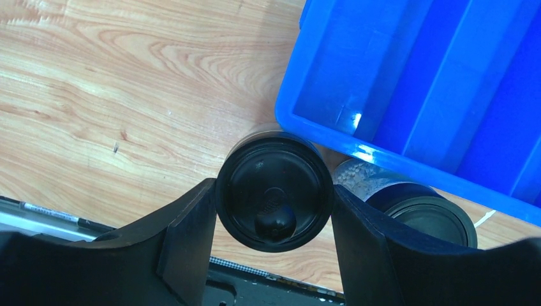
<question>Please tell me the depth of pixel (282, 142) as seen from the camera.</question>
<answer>134 mm.</answer>
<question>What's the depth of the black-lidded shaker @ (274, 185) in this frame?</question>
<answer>134 mm.</answer>
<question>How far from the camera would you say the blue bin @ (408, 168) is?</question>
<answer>164 mm.</answer>
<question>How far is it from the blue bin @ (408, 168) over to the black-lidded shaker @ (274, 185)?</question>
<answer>86 mm.</answer>
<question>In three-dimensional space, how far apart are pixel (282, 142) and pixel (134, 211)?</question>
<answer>189 mm.</answer>
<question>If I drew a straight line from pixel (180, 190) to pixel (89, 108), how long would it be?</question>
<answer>105 mm.</answer>
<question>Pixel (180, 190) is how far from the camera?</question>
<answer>251 mm.</answer>
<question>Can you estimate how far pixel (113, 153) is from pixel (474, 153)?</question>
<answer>318 mm.</answer>
